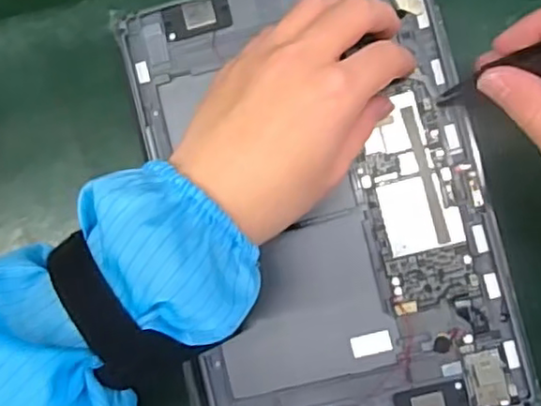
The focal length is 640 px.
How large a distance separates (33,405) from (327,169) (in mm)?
150

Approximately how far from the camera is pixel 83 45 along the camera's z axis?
1.245ft

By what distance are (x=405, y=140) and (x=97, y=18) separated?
19.6 centimetres

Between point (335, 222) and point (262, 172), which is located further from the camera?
point (335, 222)

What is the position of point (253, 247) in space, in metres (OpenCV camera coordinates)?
(-0.007, 0.019, 0.271)

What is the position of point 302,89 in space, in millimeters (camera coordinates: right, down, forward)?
(13, -47, 266)

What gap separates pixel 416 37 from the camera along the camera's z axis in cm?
34.2

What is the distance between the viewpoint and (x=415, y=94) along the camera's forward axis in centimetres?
34.2

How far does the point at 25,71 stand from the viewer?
380 mm

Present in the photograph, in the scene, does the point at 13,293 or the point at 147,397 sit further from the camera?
the point at 147,397

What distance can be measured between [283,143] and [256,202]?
0.026 metres

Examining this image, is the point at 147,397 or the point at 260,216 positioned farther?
the point at 147,397

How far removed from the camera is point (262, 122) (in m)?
0.265

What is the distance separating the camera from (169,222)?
0.245 meters

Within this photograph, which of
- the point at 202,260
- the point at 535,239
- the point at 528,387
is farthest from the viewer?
the point at 535,239

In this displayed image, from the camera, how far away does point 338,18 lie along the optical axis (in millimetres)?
287

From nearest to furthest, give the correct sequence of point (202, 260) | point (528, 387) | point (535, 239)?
1. point (202, 260)
2. point (528, 387)
3. point (535, 239)

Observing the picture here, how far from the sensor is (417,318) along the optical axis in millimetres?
341

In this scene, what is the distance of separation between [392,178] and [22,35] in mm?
235

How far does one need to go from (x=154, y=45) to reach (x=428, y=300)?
7.98 inches

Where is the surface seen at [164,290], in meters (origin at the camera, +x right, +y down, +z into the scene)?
(-0.040, 0.033, 0.239)

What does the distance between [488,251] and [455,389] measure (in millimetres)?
74

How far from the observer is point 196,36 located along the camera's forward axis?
0.352 m
